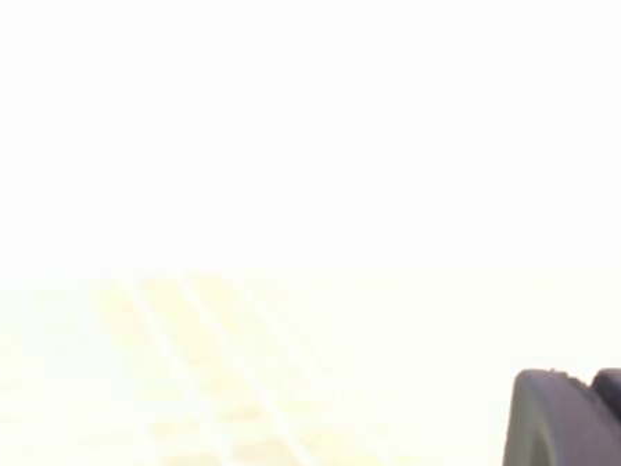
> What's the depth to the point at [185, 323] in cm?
around 70.7 centimetres
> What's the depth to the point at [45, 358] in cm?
around 63.7 centimetres
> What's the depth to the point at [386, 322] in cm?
around 73.9 centimetres
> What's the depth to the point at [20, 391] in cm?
around 59.2 centimetres
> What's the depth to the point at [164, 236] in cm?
around 76.0 centimetres
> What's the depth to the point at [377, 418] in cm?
around 59.6 centimetres
